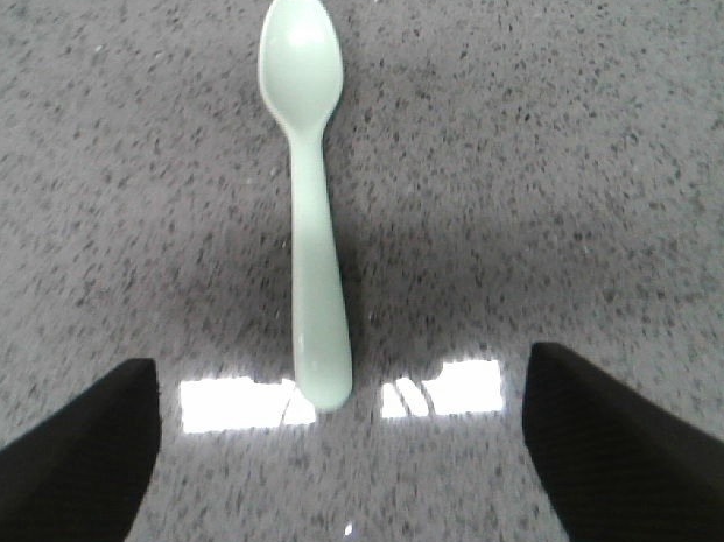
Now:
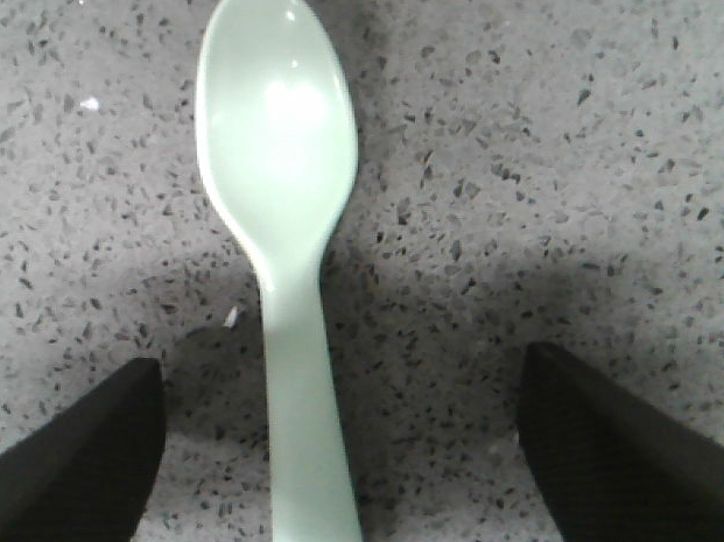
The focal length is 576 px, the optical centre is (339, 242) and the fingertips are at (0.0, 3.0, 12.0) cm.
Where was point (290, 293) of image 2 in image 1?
[306, 148]
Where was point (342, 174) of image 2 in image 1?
[334, 81]
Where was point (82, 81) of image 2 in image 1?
[195, 41]
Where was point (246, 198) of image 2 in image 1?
[282, 95]
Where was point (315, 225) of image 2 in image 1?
[320, 112]
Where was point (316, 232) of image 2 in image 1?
[321, 115]
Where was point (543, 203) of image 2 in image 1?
[443, 111]
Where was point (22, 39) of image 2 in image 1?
[164, 17]
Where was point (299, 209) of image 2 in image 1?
[311, 102]
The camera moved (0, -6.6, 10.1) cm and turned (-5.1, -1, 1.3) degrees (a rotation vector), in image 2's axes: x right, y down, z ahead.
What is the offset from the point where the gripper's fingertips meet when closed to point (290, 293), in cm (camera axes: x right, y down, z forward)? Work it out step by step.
In image 1: (306, 148)
Lens distortion: small
Without the rotation = (306, 148) rotated by (5.1, 1, -1.3) degrees = (313, 95)
Parallax in y = 95 - 293 = -198 px
Pixels from centre = 95 - 242 = -147 px
Depth = (focal length * move down - pixels from centre * move ahead) / parallax = (576 * (-6.6) - (-147) * 10.1) / (-198) = (-3801.6 - (-1484.7)) / (-198) = -2316.9 / (-198) = 11.7 cm
Right of the camera = (x - centre x) * depth / focal length = (290 - 339) * 11.7 / 576 = -1.0 cm
Down from the camera = (y - centre y) * depth / focal length = (293 - 242) * 11.7 / 576 = 1.0 cm
From the fingertips = (right, down, depth) - fingertips = (-1.0, 1.0, 11.7) - (0.0, 3.0, 12.0) = (-1.0, -2.0, -0.3) cm
Between the fingers? no
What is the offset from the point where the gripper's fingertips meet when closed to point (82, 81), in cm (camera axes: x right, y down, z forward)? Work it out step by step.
In image 1: (195, 41)
Lens distortion: small
Without the rotation = (195, 41) rotated by (5.1, 1, -1.3) degrees = (195, -14)
Parallax in x = 195 - 82 = 113 px
Pixels from centre = 195 - 339 = -144 px
Depth = (focal length * move right - pixels from centre * move ahead) / parallax = (576 * 0 - (-144) * 10.1) / 113 = (0 - (-1454.4)) / 113 = 1454.4 / 113 = 12.9 cm
Right of the camera = (x - centre x) * depth / focal length = (82 - 339) * 12.9 / 576 = -5.8 cm
Down from the camera = (y - centre y) * depth / focal length = (81 - 242) * 12.9 / 576 = -3.6 cm
From the fingertips = (right, down, depth) - fingertips = (-5.8, -3.6, 12.9) - (0.0, 3.0, 12.0) = (-5.8, -6.6, 0.9) cm
Between the fingers? no
